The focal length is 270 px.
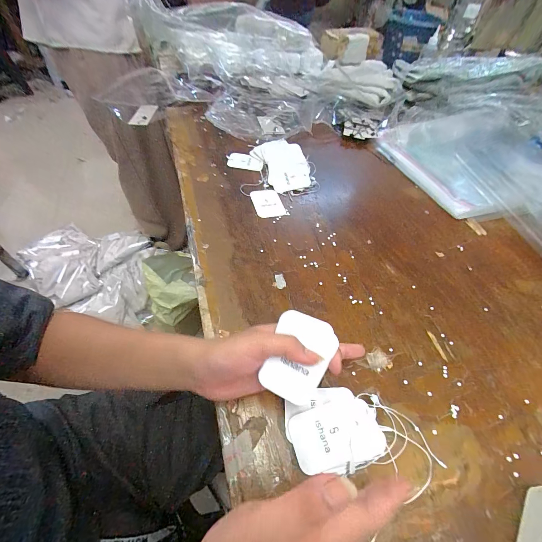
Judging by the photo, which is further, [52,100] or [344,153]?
[52,100]

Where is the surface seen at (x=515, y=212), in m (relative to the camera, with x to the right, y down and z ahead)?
(0.452, -0.109, 0.506)

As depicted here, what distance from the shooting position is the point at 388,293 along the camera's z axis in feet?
1.244

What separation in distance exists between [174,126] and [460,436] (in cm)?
73.1

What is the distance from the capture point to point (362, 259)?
41.5 centimetres

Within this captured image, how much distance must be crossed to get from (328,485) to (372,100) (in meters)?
0.776

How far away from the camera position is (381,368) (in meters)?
0.317

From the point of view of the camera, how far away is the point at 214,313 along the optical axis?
0.343m

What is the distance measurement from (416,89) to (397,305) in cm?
61.0

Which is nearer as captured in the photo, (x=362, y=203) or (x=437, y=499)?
(x=437, y=499)

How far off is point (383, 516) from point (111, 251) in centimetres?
130.6

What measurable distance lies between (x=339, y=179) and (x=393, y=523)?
1.700ft

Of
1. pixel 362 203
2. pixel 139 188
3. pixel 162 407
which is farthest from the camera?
pixel 139 188

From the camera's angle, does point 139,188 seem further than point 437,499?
Yes

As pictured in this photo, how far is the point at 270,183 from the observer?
1.671ft

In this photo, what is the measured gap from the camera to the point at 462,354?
33.1cm

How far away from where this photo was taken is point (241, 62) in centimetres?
74.0

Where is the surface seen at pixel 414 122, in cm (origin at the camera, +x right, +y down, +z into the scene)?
(34.8, -36.1, 66.6)

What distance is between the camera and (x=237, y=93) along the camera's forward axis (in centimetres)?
70.8

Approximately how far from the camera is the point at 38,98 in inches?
78.11

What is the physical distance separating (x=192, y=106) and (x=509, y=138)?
0.794 m

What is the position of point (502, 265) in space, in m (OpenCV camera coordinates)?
(0.360, -0.009, 0.427)

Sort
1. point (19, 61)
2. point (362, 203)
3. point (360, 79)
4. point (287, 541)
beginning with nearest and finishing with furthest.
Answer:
1. point (287, 541)
2. point (362, 203)
3. point (360, 79)
4. point (19, 61)
